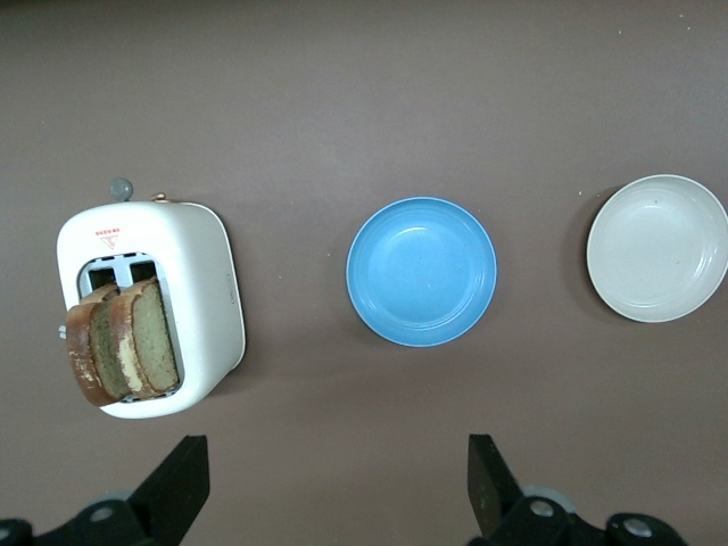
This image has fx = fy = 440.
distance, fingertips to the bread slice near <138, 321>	12.0 inches
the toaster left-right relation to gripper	Left
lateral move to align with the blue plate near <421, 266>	3.2 inches to the right
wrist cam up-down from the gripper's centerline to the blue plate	1.5 inches up
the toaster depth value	17.0 inches
